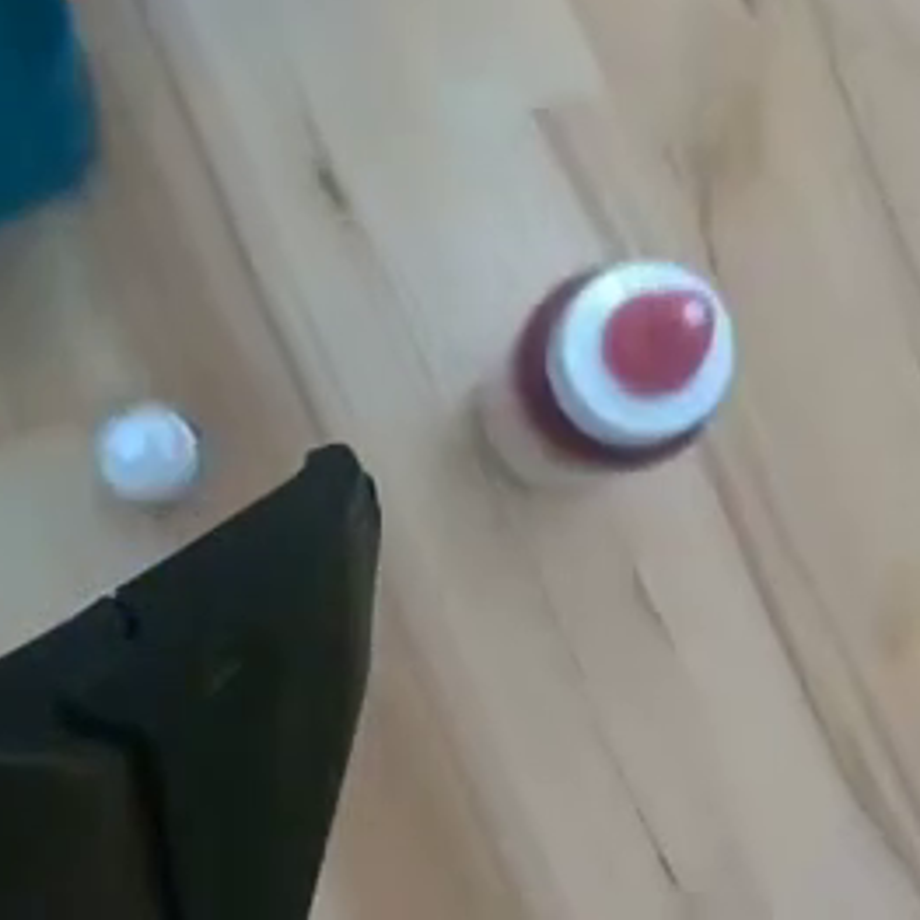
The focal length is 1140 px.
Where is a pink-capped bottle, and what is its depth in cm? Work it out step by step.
Pixel: (606, 393)
Edges: (578, 273), (632, 468)
Size in pixels = √((632 - 578)² + (468 - 273)²) = 202 px
Real size ≈ 3.2 cm
Depth = focal length × real size / size in pixels = 1140 × 3.2 / 202 = 18.1 cm
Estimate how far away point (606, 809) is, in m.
0.25
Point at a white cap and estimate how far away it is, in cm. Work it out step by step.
Pixel: (645, 330)
Edges: (550, 355), (732, 355)
Size in pixels = 732 - 550 = 182 px
Real size ≈ 2.7 cm
Depth = focal length × real size / size in pixels = 1140 × 2.7 / 182 = 16.9 cm
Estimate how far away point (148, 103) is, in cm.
26.6
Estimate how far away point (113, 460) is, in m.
0.21
